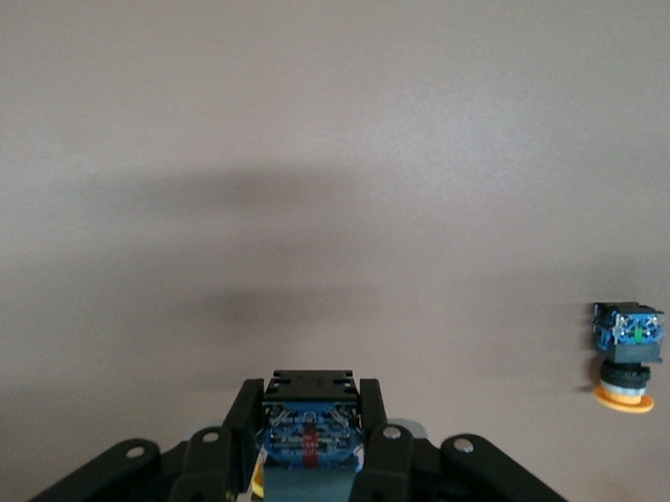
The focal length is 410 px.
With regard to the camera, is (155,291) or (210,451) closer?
(210,451)

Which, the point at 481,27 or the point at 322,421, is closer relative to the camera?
the point at 322,421

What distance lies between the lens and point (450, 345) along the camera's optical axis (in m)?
0.323

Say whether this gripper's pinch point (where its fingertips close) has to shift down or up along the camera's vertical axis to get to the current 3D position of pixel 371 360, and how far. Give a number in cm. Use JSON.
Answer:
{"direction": "down", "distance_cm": 2.7}

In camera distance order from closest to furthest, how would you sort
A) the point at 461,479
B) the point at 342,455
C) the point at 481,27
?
the point at 461,479
the point at 342,455
the point at 481,27

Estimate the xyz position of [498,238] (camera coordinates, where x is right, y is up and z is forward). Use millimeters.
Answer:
(122, 10, 306)

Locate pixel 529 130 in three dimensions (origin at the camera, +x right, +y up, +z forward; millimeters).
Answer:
(138, 89, 291)

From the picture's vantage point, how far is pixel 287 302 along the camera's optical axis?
318 millimetres

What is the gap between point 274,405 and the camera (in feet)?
0.468

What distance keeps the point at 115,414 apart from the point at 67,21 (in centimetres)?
30.5

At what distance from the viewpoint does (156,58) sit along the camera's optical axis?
0.285 metres

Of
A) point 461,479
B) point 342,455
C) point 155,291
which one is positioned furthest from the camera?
point 155,291

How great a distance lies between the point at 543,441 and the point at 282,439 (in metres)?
0.292

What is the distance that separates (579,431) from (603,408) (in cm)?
2.8

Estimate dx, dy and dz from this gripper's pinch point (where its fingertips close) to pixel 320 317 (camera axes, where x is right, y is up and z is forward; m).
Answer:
(-0.002, 0.009, 0.156)

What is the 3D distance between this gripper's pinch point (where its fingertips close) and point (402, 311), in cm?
16.7

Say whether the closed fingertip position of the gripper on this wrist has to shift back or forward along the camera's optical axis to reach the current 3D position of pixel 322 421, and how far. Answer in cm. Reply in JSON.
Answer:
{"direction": "back", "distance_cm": 2.1}

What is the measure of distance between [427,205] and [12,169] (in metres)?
0.313

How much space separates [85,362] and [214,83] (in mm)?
247

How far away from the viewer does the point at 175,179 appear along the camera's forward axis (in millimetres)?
301

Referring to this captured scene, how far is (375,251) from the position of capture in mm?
310

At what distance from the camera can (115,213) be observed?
0.307 m

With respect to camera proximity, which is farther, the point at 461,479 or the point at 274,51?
the point at 274,51

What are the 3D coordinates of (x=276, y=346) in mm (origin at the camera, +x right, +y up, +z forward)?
(-49, -76, 326)

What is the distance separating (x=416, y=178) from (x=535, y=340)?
0.529 ft

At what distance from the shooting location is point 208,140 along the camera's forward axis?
0.296 m

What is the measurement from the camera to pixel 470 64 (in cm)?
28.3
